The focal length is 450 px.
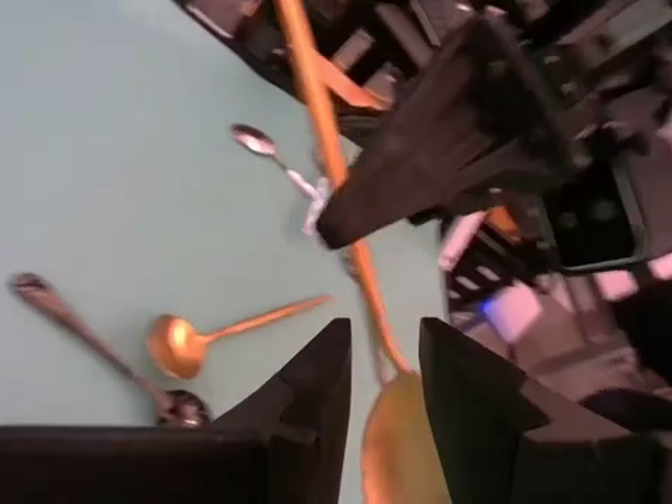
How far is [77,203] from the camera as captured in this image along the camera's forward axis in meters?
0.33

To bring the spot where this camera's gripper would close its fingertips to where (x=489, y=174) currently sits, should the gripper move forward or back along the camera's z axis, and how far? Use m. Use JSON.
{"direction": "forward", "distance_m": 0.036}

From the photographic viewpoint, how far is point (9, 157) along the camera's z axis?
1.036ft

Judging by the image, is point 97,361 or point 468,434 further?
point 97,361

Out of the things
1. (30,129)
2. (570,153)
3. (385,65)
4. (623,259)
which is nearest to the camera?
(570,153)

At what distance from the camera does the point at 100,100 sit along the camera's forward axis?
39.0 centimetres

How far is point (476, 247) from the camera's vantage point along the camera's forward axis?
2.568 ft

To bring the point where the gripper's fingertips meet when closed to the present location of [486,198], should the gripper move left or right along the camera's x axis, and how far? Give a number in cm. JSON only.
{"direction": "right", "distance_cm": 4.7}

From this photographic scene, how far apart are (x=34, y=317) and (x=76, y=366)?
0.130ft

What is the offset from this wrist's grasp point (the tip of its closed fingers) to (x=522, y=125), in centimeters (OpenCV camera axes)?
(4.8, -6.0, 3.3)

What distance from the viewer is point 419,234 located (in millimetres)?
658

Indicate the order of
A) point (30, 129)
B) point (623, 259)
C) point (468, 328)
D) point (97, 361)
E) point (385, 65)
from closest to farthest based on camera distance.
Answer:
point (623, 259) → point (97, 361) → point (30, 129) → point (385, 65) → point (468, 328)

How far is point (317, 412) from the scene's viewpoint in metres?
0.06

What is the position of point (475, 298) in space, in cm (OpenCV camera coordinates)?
(27.0, 9.1, 87.4)

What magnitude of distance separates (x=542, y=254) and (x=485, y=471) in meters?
0.83

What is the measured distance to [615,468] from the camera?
0.04 metres

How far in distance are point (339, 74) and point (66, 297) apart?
55.9 cm

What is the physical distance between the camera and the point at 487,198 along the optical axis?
6.87 inches

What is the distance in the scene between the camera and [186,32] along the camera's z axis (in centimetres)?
51.3

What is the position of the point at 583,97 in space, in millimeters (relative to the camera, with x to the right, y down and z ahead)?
(78, -49, 141)

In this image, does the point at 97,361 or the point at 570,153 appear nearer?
the point at 570,153

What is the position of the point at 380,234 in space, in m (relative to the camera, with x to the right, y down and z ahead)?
(0.057, -0.022, 0.588)

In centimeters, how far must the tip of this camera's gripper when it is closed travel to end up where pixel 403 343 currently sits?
42.1

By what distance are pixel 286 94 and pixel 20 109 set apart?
319mm

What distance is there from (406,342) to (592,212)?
14.29 inches

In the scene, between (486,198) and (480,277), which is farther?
(480,277)

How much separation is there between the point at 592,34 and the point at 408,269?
475mm
